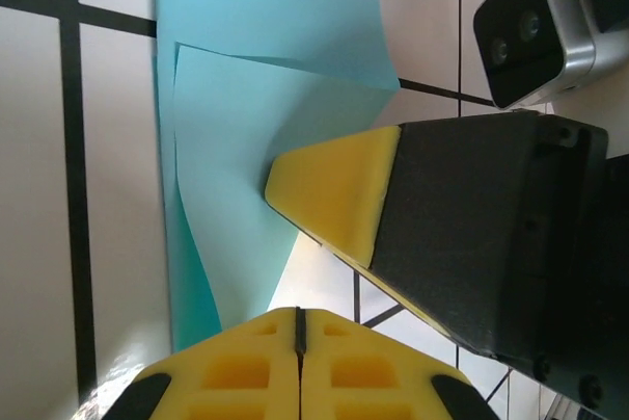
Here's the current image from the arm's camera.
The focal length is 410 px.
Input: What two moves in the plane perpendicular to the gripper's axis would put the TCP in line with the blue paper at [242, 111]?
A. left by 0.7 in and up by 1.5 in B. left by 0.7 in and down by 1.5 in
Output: A. left by 0.7 in and up by 1.5 in
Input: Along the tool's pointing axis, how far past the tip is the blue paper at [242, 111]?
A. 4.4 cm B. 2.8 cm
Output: A. 4.4 cm
